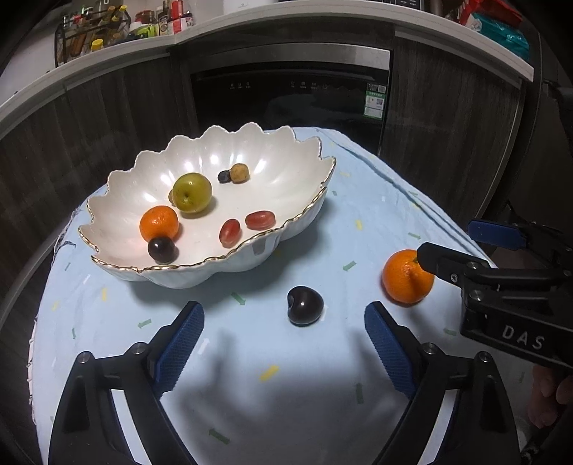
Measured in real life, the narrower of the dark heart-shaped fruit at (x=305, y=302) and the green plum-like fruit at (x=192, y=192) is the dark heart-shaped fruit.
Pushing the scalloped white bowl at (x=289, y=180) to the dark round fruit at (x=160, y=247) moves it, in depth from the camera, closer
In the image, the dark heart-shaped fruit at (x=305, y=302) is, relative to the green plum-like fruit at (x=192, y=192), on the right.
